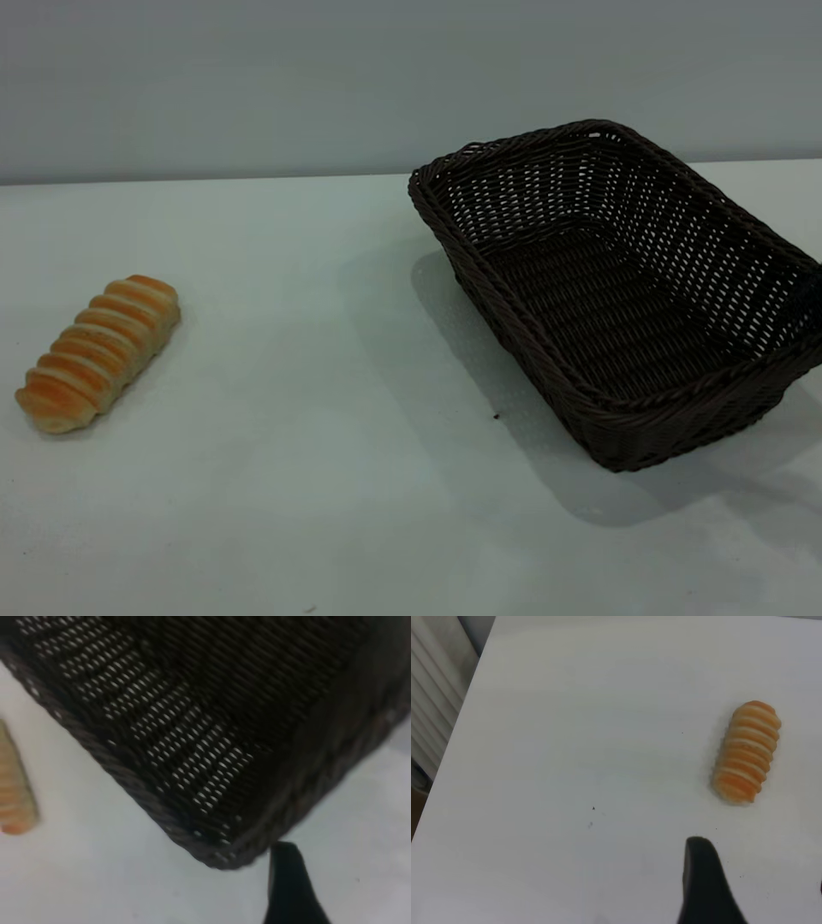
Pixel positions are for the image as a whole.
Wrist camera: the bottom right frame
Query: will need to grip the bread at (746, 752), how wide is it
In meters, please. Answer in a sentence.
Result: To fit around the bread at (746, 752), the fingers should spread 0.063 m.
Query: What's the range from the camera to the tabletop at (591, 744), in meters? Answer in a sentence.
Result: From where the picture was taken, the tabletop at (591, 744) is about 0.538 m away.
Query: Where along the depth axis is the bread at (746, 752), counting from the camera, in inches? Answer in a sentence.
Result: From the lens, the bread at (746, 752) is about 18.8 in away.
